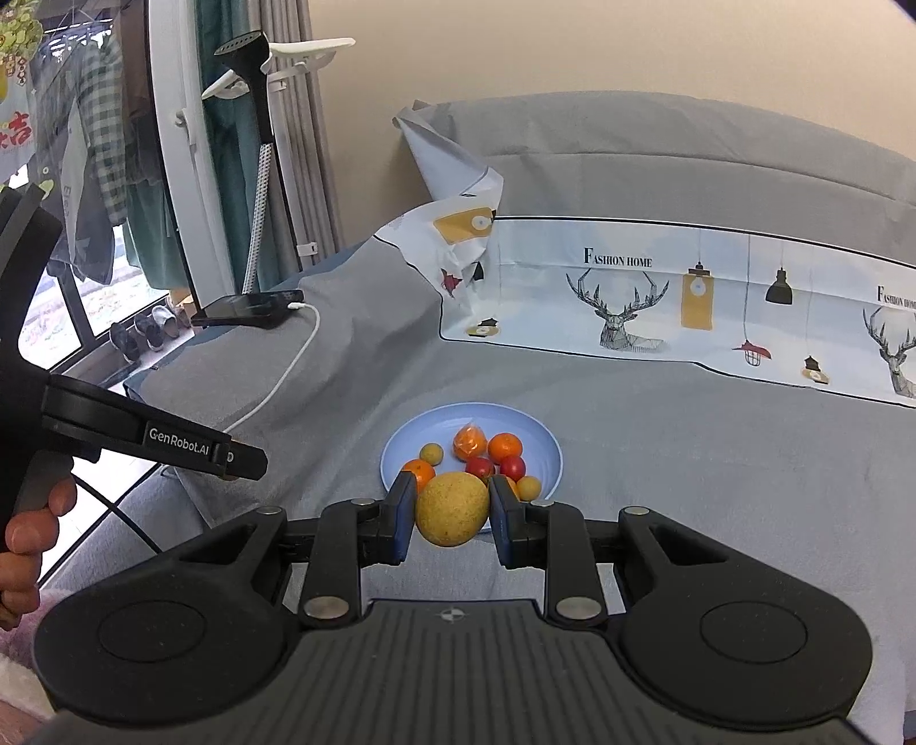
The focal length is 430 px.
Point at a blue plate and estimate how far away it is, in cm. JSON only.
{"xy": [437, 425], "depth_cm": 53.2}
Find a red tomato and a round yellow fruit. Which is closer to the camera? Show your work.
Red tomato: pixel (510, 461), depth ≈ 44.8 cm
Round yellow fruit: pixel (453, 505), depth ≈ 12.4 cm
Compare the depths: 12.4 < 44.8
Closer to the camera: round yellow fruit
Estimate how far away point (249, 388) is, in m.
0.400
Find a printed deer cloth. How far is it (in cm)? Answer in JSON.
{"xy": [777, 309], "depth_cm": 60.9}
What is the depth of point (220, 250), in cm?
102.8
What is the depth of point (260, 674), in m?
0.040
